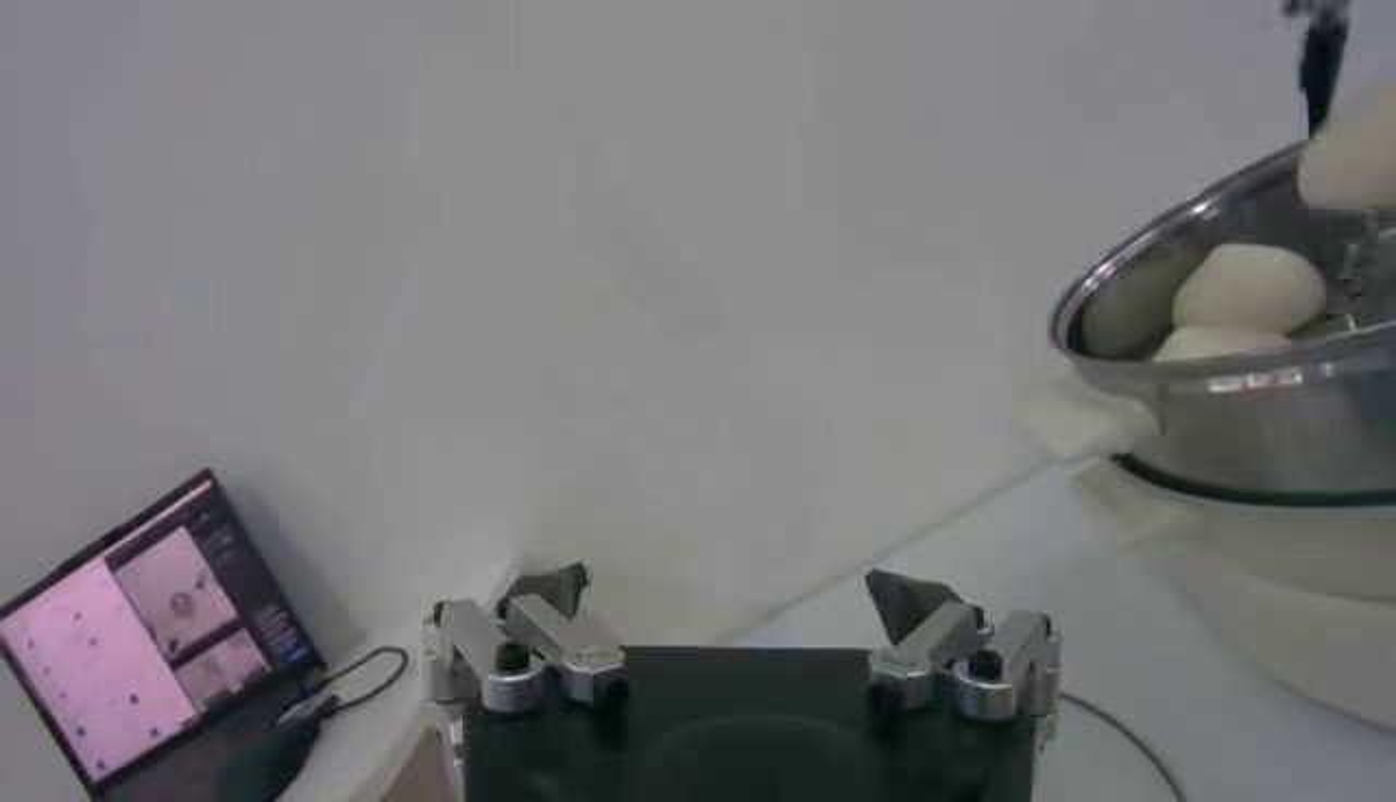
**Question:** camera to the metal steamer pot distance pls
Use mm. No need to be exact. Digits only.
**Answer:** 279

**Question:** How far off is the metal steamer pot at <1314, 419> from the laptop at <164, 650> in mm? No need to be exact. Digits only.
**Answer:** 1037

